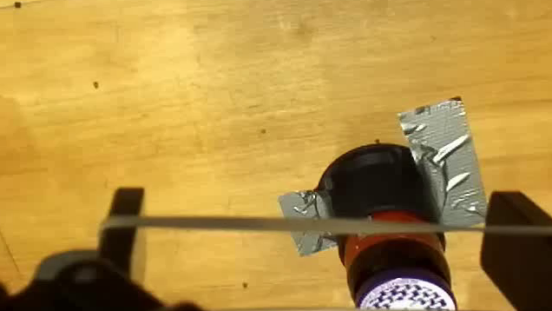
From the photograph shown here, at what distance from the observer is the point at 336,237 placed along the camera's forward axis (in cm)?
58.4

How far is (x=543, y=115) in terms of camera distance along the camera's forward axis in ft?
1.71

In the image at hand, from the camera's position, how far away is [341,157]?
54.1cm

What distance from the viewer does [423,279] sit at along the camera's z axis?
16.91 inches

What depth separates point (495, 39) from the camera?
1.591 ft

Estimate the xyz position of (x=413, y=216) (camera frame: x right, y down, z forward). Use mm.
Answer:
(101, 45, 497)

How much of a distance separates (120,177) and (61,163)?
0.05 m

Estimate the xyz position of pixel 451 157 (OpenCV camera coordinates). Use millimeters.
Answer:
(140, 1, 539)

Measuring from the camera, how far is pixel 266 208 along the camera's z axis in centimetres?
57.4

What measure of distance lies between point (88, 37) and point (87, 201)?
16.5cm

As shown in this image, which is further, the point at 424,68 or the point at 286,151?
the point at 286,151

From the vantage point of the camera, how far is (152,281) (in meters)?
0.63

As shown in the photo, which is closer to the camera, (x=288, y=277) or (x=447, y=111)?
(x=447, y=111)

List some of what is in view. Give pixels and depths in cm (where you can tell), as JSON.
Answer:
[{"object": "cup", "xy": [399, 263], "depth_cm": 43.8}, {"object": "pale rubber band", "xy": [237, 223]}]

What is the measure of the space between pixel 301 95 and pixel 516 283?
37.1 cm

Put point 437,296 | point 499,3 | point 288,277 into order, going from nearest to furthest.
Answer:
point 437,296 → point 499,3 → point 288,277

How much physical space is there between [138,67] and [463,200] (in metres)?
0.29

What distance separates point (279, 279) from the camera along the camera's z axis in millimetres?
621
